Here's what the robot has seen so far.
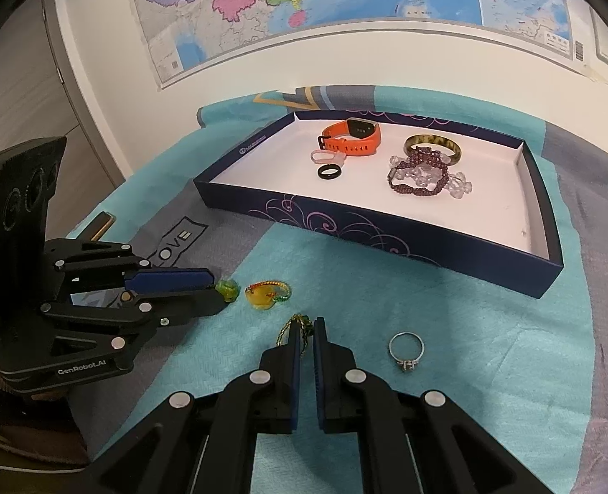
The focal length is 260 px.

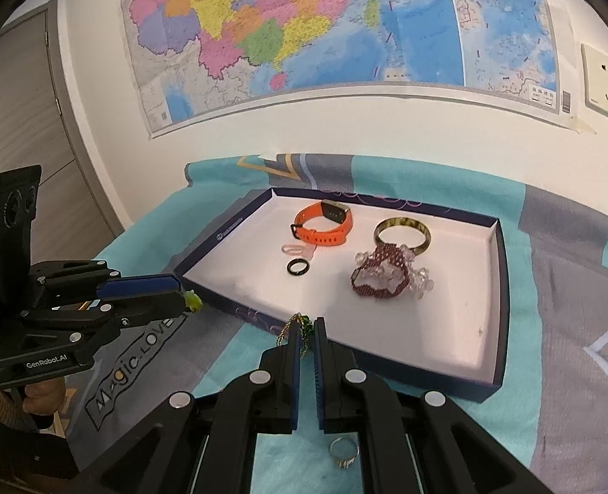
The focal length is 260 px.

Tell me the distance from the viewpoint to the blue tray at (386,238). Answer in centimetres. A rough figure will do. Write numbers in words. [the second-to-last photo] fifteen centimetres
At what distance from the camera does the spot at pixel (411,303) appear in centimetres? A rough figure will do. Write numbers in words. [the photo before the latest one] thirteen centimetres
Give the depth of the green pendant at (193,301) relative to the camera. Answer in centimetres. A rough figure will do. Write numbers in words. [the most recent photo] fifteen centimetres
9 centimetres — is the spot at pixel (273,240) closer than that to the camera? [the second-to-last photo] no
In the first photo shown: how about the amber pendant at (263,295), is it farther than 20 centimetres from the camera no
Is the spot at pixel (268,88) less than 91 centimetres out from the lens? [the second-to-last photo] yes
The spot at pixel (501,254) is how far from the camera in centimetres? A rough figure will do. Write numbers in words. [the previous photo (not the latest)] eleven centimetres
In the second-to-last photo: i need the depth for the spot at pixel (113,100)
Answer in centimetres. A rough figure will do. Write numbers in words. seventy-five centimetres
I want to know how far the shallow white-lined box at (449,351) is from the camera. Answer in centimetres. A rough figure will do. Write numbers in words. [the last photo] fifteen centimetres
